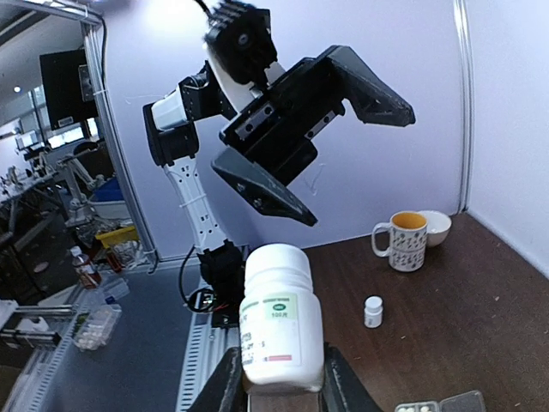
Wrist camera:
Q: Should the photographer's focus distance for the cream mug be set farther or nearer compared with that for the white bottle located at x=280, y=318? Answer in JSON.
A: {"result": "farther"}
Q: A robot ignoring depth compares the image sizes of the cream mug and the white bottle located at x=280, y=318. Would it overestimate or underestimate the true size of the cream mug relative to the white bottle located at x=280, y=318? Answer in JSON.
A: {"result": "underestimate"}
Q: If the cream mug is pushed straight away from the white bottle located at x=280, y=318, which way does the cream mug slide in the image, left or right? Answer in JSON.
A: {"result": "right"}
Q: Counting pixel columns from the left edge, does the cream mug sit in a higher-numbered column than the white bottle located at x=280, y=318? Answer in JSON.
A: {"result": "yes"}
